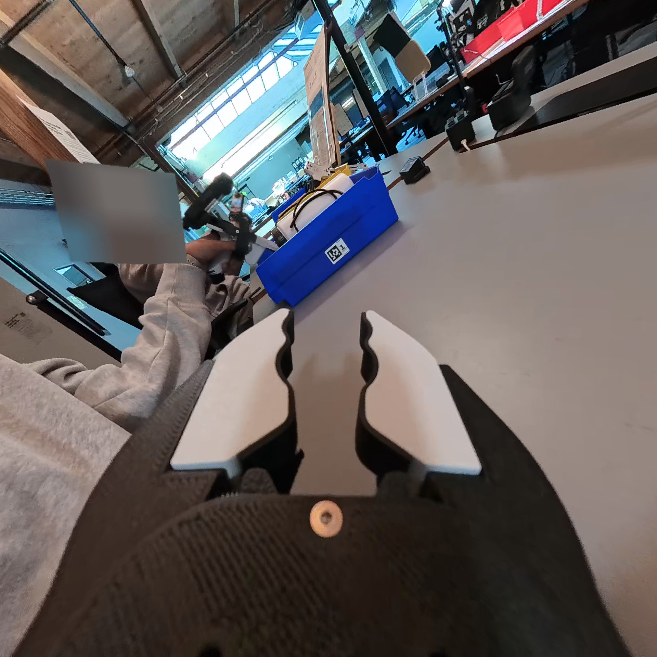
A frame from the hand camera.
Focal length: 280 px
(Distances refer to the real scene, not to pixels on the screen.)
Now find how far point column 559, row 172 is from point column 308, row 329.
360 mm
Tell me the distance from the viewpoint to point column 22, row 215.
3858 mm
Camera-to-point column 24, row 44 range?
2497 mm
Kindly provide the distance between point column 24, row 44 and point column 625, row 164.
4480 mm
Check whether the distance from the camera to point column 559, row 172 is below 600 mm. Return a boolean.
True
Estimate the distance between the camera and point column 216, row 221.
509 mm
Say whether point column 388, row 410 is located less than 200 mm from the camera that shot this. Return a boolean.
True
